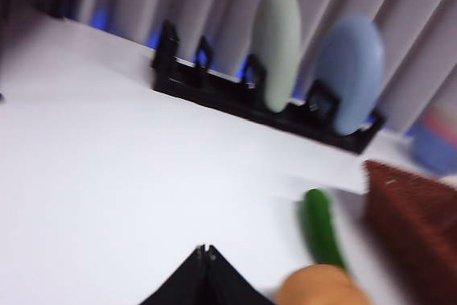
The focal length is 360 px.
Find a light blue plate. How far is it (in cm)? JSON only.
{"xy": [350, 55], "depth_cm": 58.4}
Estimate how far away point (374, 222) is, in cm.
44.6
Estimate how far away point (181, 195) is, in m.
0.35
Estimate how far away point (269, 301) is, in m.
0.09
